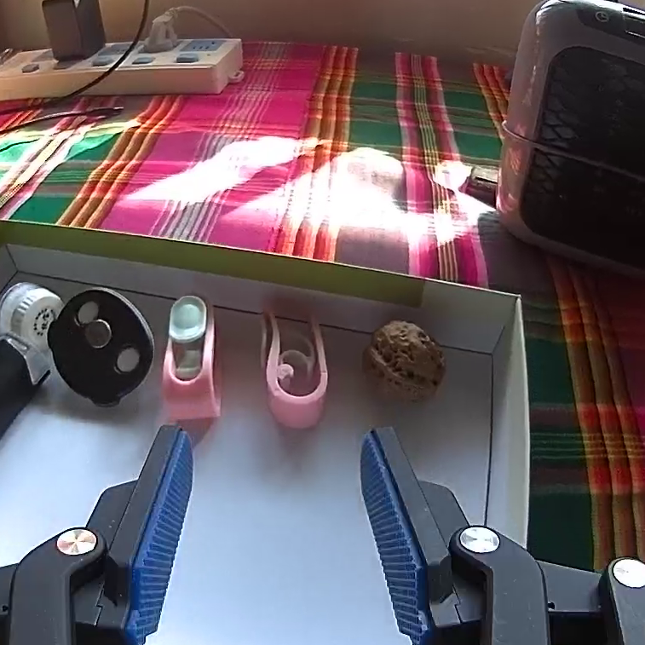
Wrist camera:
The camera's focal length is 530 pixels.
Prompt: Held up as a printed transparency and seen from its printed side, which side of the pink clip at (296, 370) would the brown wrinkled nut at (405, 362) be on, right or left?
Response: right

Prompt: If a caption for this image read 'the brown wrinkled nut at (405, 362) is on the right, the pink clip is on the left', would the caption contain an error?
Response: no

